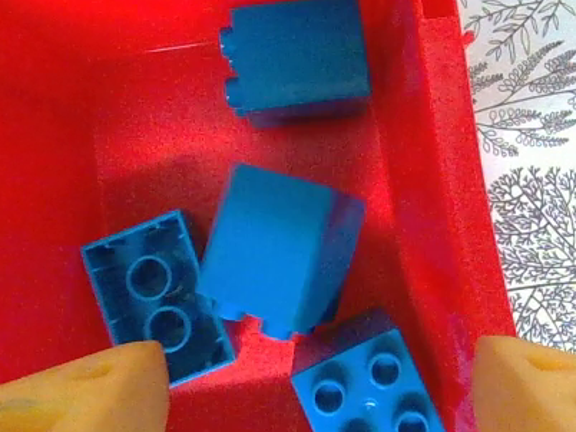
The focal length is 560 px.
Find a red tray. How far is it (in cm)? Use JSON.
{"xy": [59, 68], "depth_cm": 17.1}
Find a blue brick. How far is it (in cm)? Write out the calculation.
Position in the image: (142, 269)
Edges: (129, 229), (185, 380)
Apparent size = √((185 - 129)² + (380 - 229)²) = 161 px
Real size ≈ 4.6 cm
Depth = focal length · real size / apparent size = 560 · 4.6 / 161 = 16.0 cm
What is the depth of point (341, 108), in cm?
17.7
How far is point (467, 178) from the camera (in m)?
0.116
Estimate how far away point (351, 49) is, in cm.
16.3
